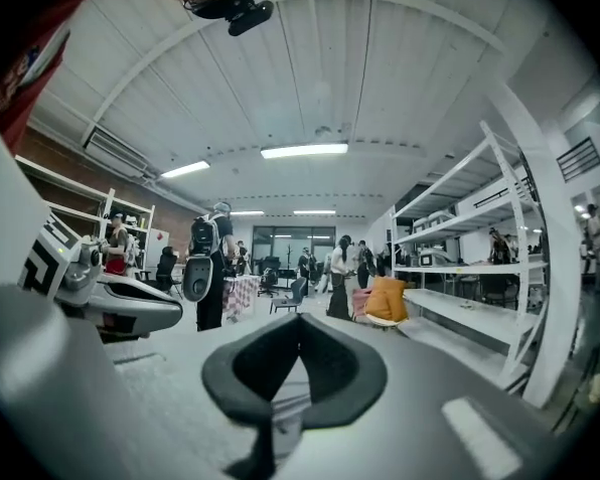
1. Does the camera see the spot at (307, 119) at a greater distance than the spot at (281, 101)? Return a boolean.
True
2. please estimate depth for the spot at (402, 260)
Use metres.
4.92 meters.
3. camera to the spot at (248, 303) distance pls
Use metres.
2.06 meters.
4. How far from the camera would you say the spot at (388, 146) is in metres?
1.97 meters.
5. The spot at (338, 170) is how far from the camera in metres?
2.86 meters.
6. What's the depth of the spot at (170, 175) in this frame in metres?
2.30 meters.
